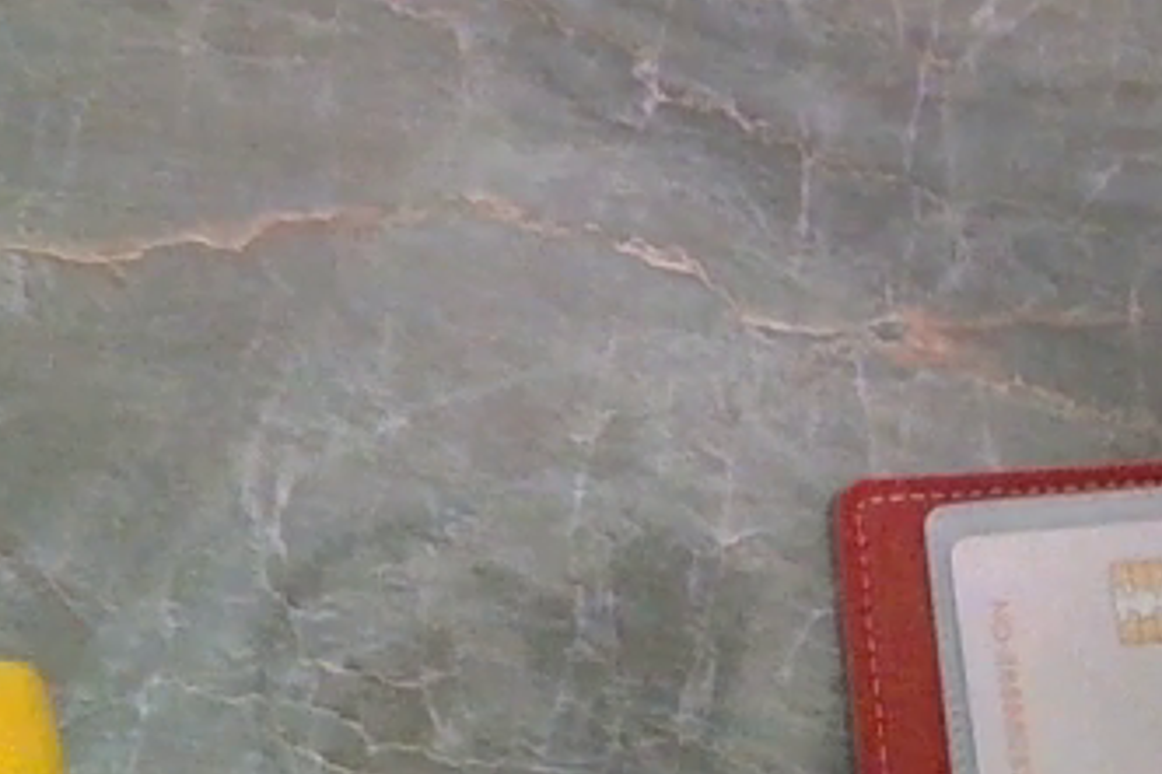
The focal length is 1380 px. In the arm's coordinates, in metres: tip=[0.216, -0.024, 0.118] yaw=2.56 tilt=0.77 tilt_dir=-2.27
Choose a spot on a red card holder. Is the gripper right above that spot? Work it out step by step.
Red card holder: pixel (904, 761)
Going straight down, the gripper lands at: (655, 668)
Offset right in the picture ≈ 0.035 m
Offset up in the picture ≈ -0.013 m
Picture right, in the arm's axes = (cos(yaw), sin(yaw)) = (cos(2.56), sin(2.56)) = (-0.836, 0.549)
Picture up, in the arm's axes = (-sin(yaw), cos(yaw)) = (-0.549, -0.836)
Move = offset right · picture right + offset up · picture up = 0.035 · (-0.836, 0.549) + (-0.013) · (-0.549, -0.836) = (-0.022, 0.030) m
Target = tip + move = (0.216, -0.024) + (-0.022, 0.030) = (0.194, 0.006) m
Distance to move = √((-0.022)² + 0.030²) = 0.037 m
Lined up (within 0.02 m)? 0.037 ≥ 0.02, so no
